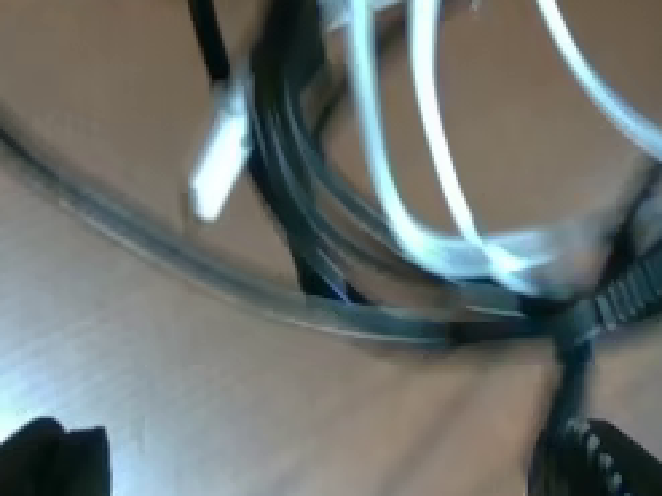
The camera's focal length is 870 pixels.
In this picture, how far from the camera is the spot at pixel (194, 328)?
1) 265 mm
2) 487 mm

1

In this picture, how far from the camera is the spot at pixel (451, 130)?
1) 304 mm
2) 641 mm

1

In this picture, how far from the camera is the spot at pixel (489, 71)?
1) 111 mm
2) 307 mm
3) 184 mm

2

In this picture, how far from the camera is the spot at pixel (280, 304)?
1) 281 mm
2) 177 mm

1

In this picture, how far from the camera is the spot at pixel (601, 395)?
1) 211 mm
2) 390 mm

2

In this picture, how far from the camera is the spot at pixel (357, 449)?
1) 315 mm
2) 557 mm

1

